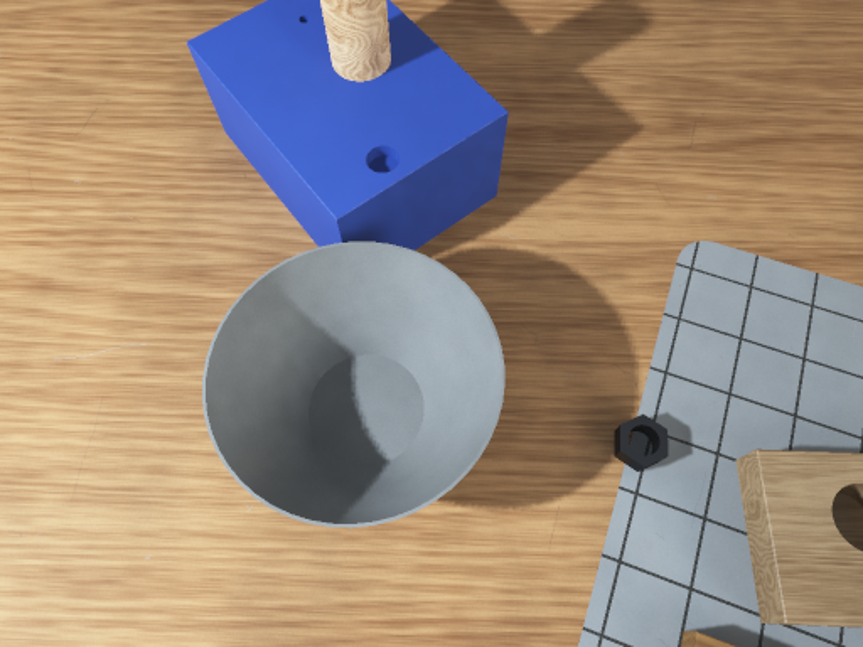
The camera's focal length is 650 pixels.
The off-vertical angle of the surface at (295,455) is 36 deg.
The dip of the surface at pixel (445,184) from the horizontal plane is 90 deg.
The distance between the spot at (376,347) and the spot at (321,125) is 97 mm.
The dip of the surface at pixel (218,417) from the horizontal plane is 67 deg.
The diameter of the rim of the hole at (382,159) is 14 mm.
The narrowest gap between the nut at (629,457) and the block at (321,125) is 123 mm.
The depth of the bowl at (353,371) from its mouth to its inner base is 47 mm.
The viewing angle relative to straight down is 24 deg.
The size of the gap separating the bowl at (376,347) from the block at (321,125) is 4 mm.
